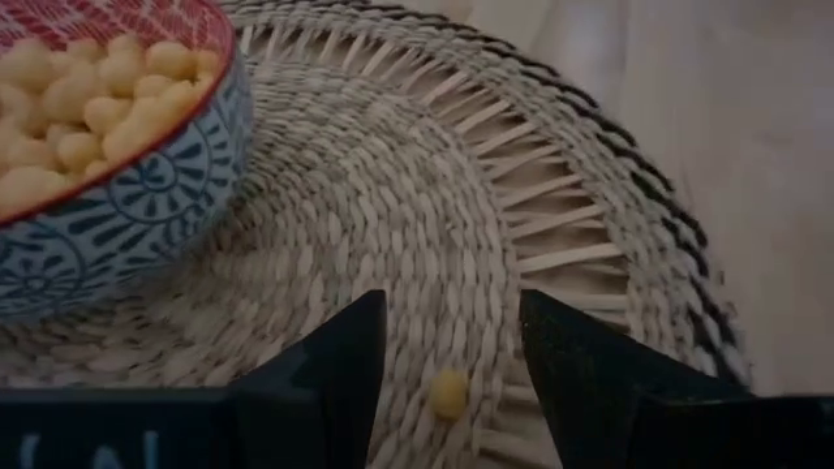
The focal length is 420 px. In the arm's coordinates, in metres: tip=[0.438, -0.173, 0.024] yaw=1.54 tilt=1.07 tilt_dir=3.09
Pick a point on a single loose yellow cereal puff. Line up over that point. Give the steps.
Single loose yellow cereal puff: at (450, 392)
Going straight down, the gripper lands at: (450, 356)
Error right in the image ≈ -0.001 m
Error up in the image ≈ -0.012 m
Image right, in the arm's axes = (cos(yaw), sin(yaw)) = (cos(1.54), sin(1.54)) = (0.031, 1.000)
Image up, in the arm's axes = (-sin(yaw), cos(yaw)) = (-1.000, 0.031)
Move = error right * image right + error up * image up = -0.001 * (0.031, 1.000) + (-0.012) * (-1.000, 0.031) = (0.012, -0.001) m
New position = tip + move = (0.438, -0.173) + (0.012, -0.001) = (0.450, -0.174) m
Length of the move = sqrt(0.012^2 + (-0.001)^2) = 0.012 m
Lined up before moving (within 0.02 m)? 0.012 < 0.02, so yes
